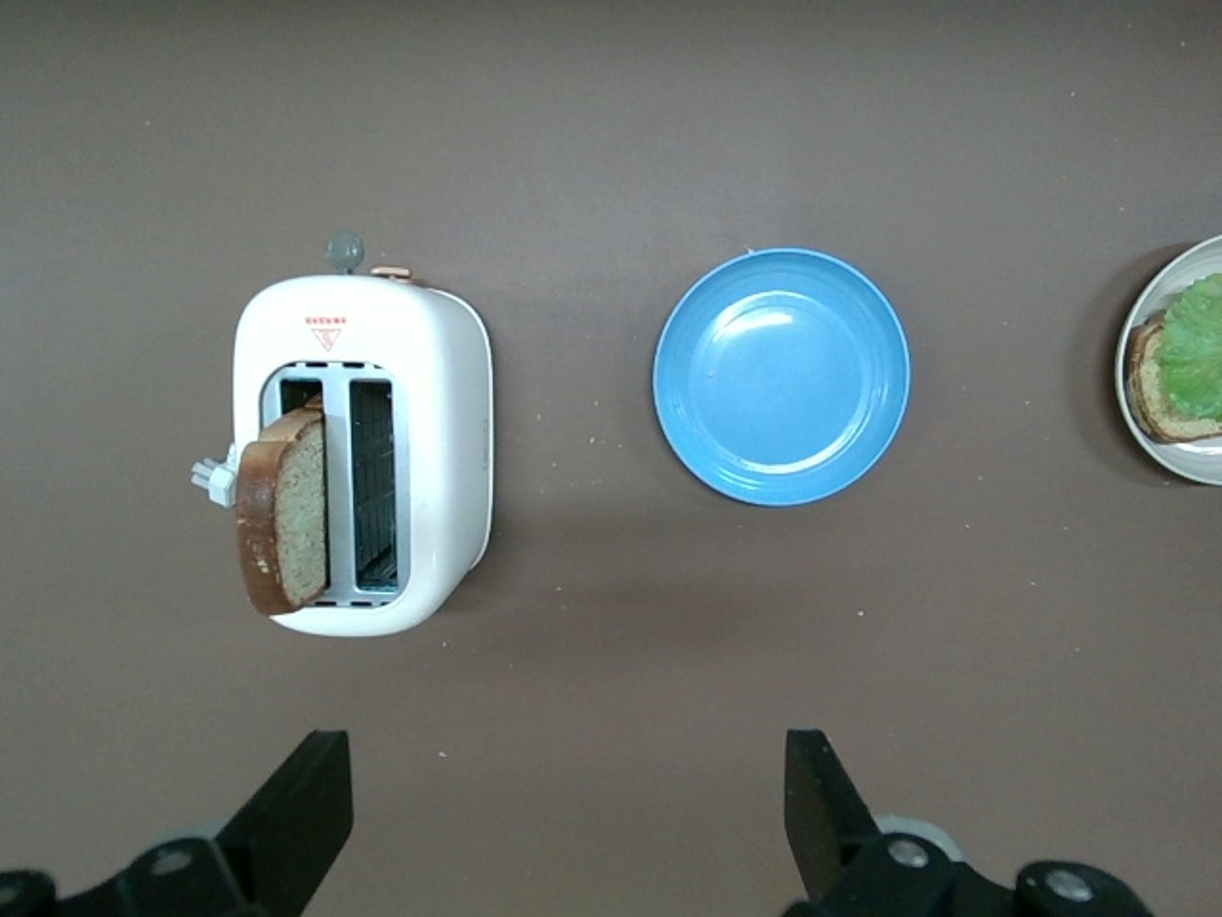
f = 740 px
Would turning the camera left reduce the error in centring the toaster? Format: JSON
Answer:
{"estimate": "yes"}
Poking the toaster so it moves toward the image's vertical centre line: left or right side? Format: JSON
Answer:
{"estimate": "left"}
